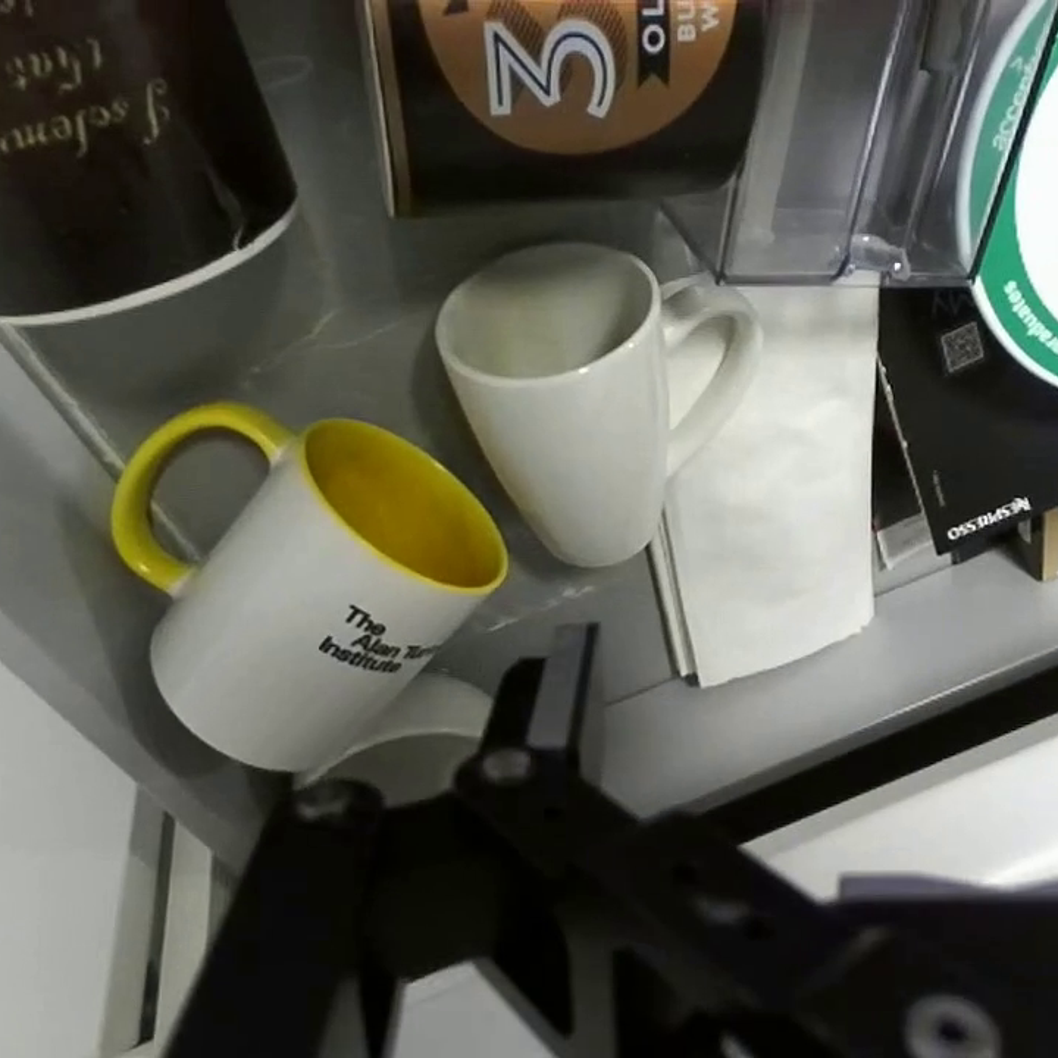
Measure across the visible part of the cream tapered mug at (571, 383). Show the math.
True size ~ 8.7 cm
Edge pixels: (504, 492), (646, 265)
Apparent size = sqrt((646 - 504)**2 + (492 - 265)**2) = 268 px
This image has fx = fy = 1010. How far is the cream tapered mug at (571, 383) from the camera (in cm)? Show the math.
Distance = focal length * true size / apparent size = 1010 * 8.7 / 268 = 32.8 cm
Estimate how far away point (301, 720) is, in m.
0.334
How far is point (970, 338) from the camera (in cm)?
39.4
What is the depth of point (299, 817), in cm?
10.5
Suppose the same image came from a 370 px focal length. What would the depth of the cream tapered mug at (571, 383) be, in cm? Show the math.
Distance = focal length * true size / apparent size = 370 * 8.7 / 268 = 12.0 cm
